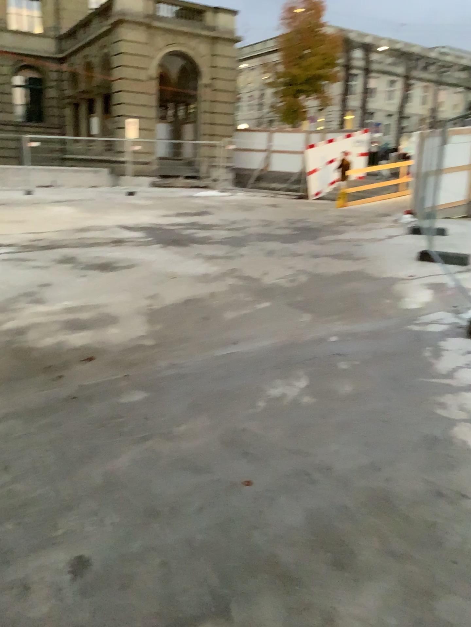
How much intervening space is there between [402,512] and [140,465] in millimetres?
1246

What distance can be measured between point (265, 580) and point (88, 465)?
43.5 inches

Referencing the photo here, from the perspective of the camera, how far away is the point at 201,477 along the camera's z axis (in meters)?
2.49

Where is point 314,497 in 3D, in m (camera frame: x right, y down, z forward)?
(0.36, 0.86, 2.36)

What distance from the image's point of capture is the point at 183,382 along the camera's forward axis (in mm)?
3568

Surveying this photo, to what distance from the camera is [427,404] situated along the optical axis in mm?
3283

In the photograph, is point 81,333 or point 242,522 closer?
point 242,522

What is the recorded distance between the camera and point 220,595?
1821 millimetres

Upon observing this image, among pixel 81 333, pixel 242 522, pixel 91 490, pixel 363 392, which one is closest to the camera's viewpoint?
pixel 242 522

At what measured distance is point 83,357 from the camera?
13.0ft

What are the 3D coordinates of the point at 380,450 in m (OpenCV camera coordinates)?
(0.77, 0.76, 2.74)

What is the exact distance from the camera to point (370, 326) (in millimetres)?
4785

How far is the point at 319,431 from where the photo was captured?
294 centimetres

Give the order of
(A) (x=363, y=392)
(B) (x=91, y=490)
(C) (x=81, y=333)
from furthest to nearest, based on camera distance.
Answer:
(C) (x=81, y=333) > (A) (x=363, y=392) > (B) (x=91, y=490)

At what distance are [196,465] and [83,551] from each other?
72 cm

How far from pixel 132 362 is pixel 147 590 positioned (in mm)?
2185

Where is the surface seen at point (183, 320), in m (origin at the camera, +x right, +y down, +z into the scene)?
(-0.47, 0.13, 4.88)

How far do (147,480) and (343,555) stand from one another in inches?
38.0

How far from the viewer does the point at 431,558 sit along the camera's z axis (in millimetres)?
2008

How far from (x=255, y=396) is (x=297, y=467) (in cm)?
83

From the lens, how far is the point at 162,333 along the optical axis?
4547 mm

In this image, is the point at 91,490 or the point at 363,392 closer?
the point at 91,490

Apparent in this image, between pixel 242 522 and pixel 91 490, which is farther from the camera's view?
pixel 91 490
